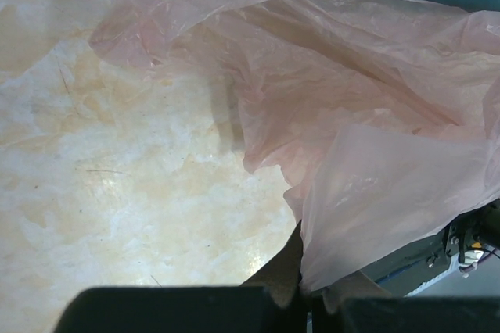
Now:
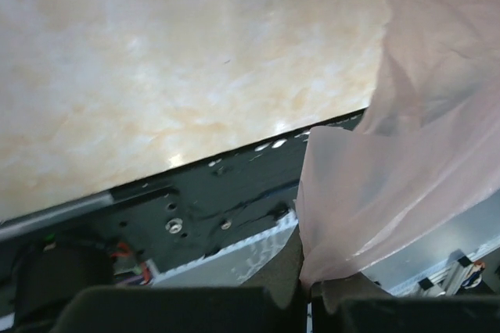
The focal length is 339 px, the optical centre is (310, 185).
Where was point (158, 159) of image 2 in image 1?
out of view
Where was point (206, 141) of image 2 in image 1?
hidden
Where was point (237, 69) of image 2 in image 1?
[216, 250]
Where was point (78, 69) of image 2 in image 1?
[79, 270]
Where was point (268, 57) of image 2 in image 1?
[243, 237]
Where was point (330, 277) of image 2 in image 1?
on the gripper
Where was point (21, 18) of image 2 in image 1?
[41, 239]
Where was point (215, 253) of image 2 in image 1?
out of view
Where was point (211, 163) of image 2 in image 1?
hidden
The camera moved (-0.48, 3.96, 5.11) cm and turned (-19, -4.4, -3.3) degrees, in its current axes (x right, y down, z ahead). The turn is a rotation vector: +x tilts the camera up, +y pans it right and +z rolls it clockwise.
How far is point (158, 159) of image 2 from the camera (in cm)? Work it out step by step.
Same point in image 1: out of view, so can't triangulate
Depth ≈ 26.8 cm
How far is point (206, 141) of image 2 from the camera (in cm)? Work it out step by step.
Same point in image 1: hidden, so can't triangulate
Depth ≈ 27.9 cm
